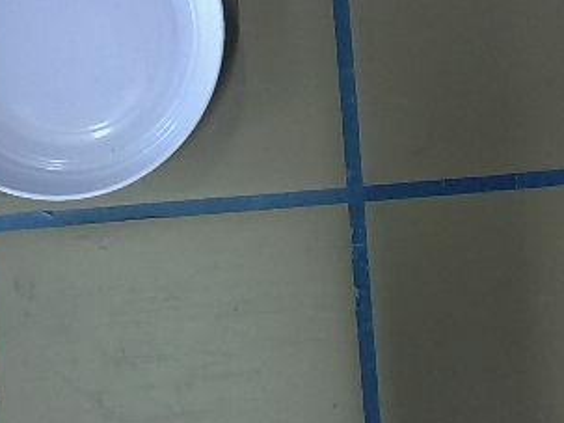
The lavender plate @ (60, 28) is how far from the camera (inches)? roughly 20.4 in
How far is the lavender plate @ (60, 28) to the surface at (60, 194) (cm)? roughly 10.2 cm
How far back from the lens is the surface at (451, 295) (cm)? roughly 52.9 cm
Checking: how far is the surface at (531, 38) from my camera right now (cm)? roughly 51.2 cm
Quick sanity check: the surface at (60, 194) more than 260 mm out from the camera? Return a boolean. true
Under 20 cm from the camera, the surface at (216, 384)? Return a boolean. false
